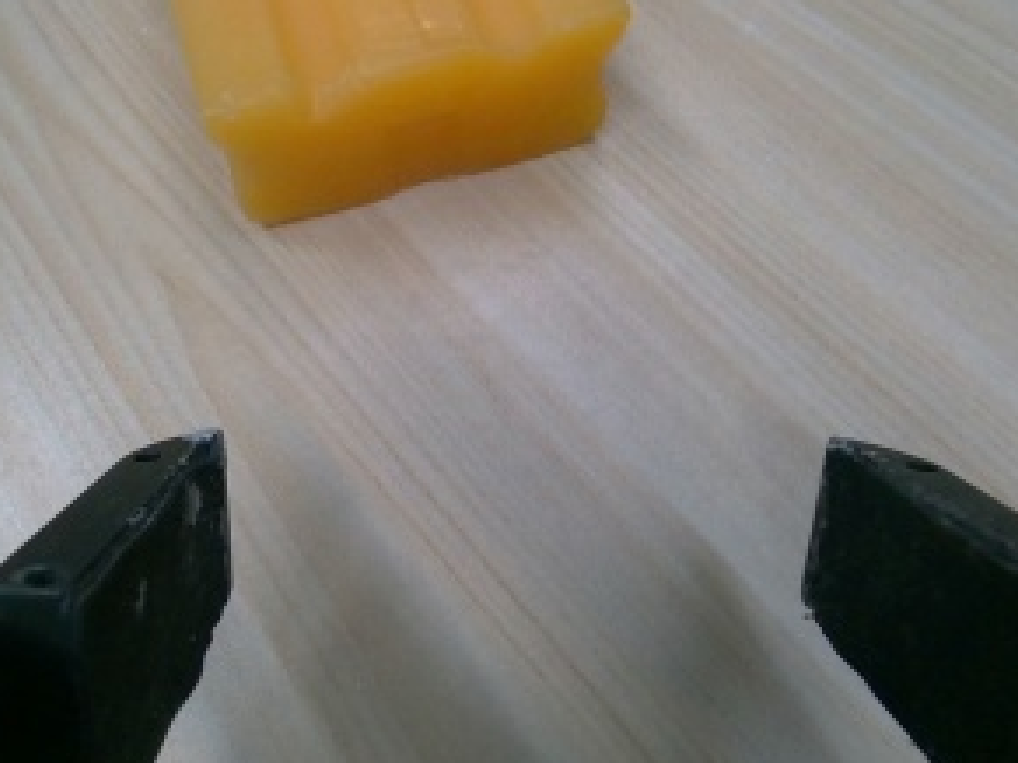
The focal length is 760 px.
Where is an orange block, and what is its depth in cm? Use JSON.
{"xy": [369, 92], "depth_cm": 12.1}
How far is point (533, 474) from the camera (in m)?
0.128
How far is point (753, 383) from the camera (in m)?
0.133
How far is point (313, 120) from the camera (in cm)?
12.1
